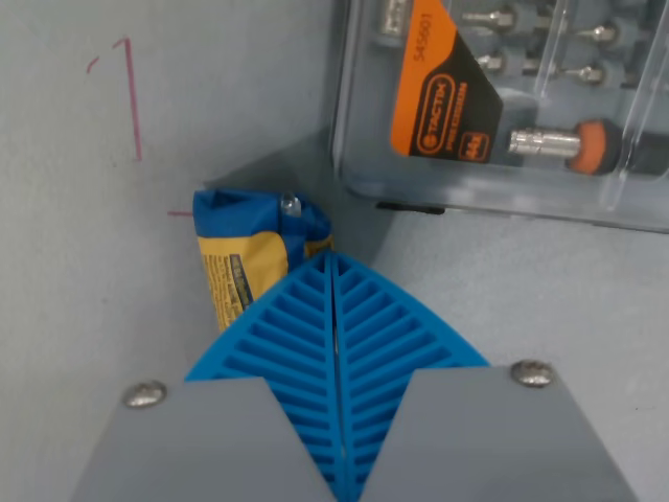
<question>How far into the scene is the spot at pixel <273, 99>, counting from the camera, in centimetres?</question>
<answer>17.4 cm</answer>
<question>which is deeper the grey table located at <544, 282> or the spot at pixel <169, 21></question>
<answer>The grey table located at <544, 282></answer>
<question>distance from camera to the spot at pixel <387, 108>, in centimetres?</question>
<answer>15.1 cm</answer>
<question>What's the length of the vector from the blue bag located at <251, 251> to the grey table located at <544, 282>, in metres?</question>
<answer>0.105 m</answer>
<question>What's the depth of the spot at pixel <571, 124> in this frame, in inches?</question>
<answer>6.1 in</answer>
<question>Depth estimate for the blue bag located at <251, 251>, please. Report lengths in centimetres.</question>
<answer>15.1 cm</answer>
